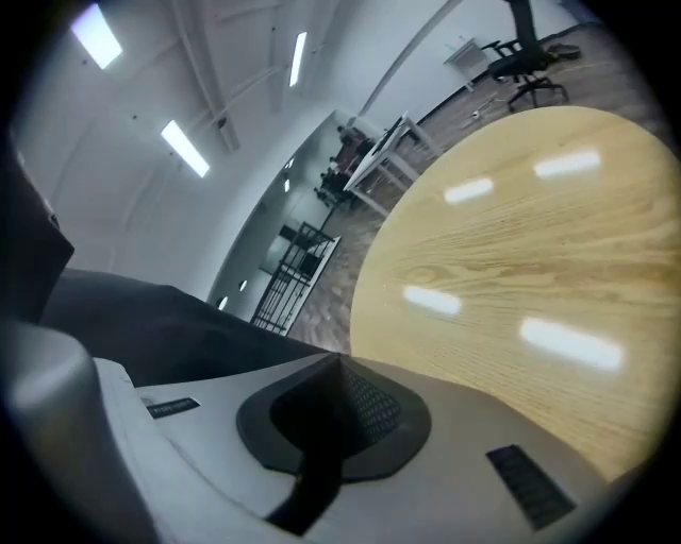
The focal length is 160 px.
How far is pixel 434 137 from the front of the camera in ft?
4.505

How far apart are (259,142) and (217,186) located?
6.172 feet

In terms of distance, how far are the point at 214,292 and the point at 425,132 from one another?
573.7 centimetres

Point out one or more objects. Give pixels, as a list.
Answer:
- tabletop (511,275)

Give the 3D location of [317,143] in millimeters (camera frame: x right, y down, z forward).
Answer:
(-745, -4521, 4731)

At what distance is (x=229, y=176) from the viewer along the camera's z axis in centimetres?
354.5

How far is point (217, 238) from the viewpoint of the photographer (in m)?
3.721

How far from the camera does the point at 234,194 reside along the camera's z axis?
378.2 centimetres

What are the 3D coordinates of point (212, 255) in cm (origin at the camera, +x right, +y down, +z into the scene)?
(-341.1, -45.7, 366.6)

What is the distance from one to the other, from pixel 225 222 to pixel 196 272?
5.088 ft

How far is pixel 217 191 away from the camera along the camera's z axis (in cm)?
342.1

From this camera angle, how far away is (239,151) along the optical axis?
351.0 cm

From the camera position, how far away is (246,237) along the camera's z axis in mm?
4223

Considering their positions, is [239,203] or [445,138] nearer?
[445,138]

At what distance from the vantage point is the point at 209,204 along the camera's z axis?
3.324 meters

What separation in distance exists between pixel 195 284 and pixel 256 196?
2992mm

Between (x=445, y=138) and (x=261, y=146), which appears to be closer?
(x=445, y=138)
